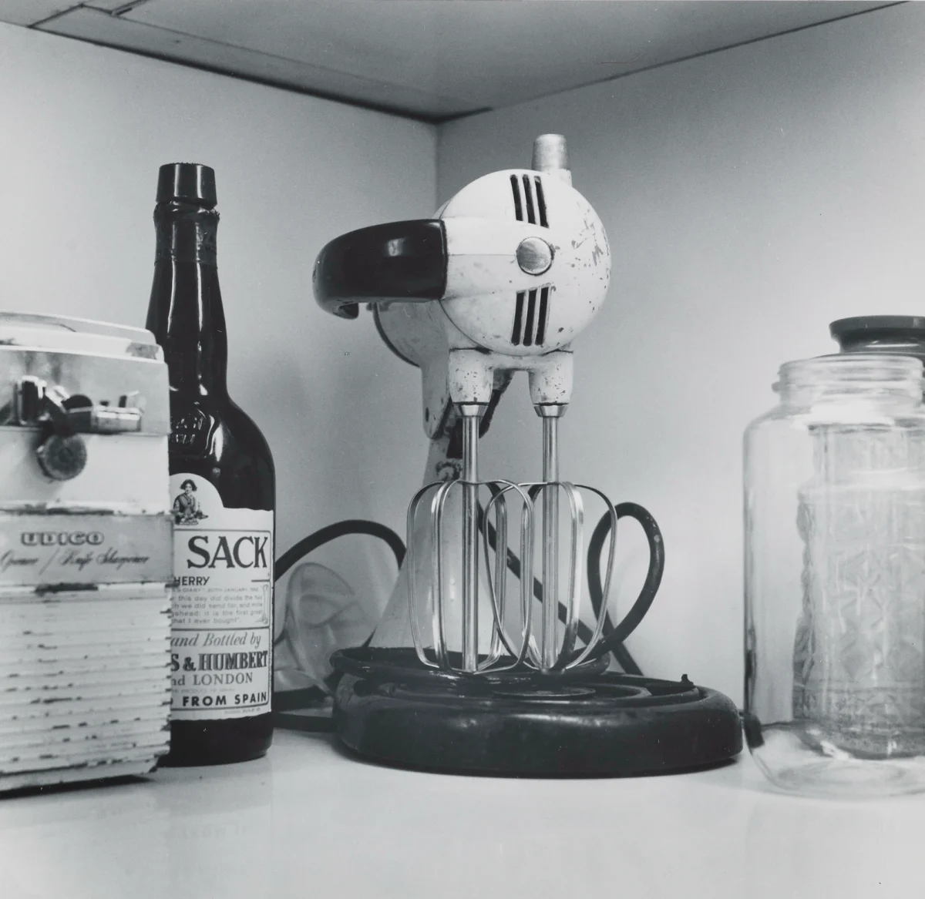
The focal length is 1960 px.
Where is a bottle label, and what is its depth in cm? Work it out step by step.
Position in the image: (220, 605)
Edge pixels: (207, 481), (223, 718)
Size in the image = sqrt((223 - 207)^2 + (718 - 481)^2) = 238 px
Physical size: about 11.8 cm
Distance from the camera = focal length * physical size / size in the image = 1960 * 11.8 / 238 = 97.2 cm
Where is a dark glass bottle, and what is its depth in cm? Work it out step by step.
Position in the image: (212, 496)
Edge pixels: (184, 162), (230, 759)
Size in the image = sqrt((230 - 184)^2 + (759 - 162)^2) = 599 px
Physical size: about 30.1 cm
Distance from the camera = focal length * physical size / size in the image = 1960 * 30.1 / 599 = 98.5 cm
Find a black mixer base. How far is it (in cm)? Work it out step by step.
Position in the image: (528, 718)
Edge pixels: (334, 706), (739, 734)
Size in the image = sqrt((739 - 334)^2 + (734 - 706)^2) = 406 px
Physical size: about 19.6 cm
Distance from the camera = focal length * physical size / size in the image = 1960 * 19.6 / 406 = 94.6 cm
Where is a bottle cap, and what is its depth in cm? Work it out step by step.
Position in the image: (186, 183)
Edge pixels: (157, 179), (214, 187)
Size in the image = sqrt((214 - 157)^2 + (187 - 179)^2) = 58 px
Physical size: about 3.0 cm
Distance from the camera = focal length * physical size / size in the image = 1960 * 3.0 / 58 = 101.4 cm
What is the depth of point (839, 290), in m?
1.09
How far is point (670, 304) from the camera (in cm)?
117.9
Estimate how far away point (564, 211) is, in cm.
101.4
